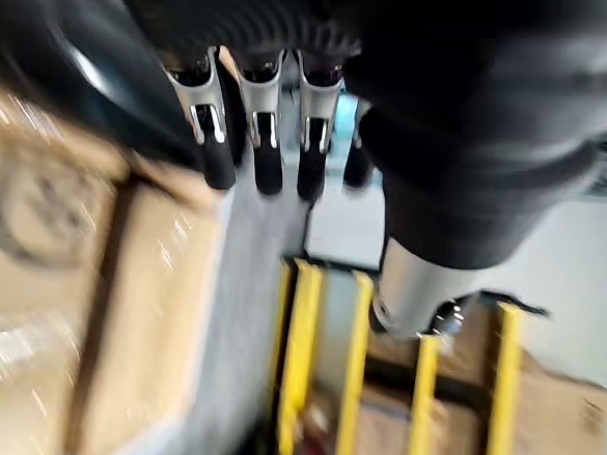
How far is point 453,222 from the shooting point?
0.357ft

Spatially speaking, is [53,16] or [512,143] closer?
[512,143]

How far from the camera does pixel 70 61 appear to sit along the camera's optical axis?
0.626 ft

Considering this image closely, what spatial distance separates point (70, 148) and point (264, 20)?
19.4cm

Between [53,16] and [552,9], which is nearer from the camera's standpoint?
[552,9]

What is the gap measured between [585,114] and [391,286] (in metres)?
0.116

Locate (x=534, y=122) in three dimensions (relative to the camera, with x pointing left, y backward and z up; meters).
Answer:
(-0.050, -0.068, 0.023)

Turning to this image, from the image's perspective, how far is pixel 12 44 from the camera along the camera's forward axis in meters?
0.163

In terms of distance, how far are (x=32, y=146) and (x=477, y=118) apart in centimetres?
22.4

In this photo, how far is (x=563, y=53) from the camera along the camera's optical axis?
59mm

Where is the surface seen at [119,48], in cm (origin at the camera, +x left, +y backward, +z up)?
(12.3, -21.3, 12.1)

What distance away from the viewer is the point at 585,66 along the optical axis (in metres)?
0.061

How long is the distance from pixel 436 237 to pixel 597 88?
66 mm

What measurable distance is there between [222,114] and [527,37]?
0.356ft

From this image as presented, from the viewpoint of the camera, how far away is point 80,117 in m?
0.202

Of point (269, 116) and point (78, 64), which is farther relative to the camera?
point (78, 64)

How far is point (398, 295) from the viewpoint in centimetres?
16.8

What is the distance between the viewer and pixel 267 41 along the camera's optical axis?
7.2cm

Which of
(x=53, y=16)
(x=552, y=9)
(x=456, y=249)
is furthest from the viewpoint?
(x=53, y=16)

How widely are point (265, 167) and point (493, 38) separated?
127 mm

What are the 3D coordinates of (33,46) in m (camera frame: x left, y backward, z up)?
(0.148, -0.172, 0.099)

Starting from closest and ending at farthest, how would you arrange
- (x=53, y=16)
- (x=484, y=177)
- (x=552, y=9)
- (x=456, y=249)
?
(x=552, y=9) → (x=484, y=177) → (x=456, y=249) → (x=53, y=16)

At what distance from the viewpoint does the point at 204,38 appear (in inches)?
2.95
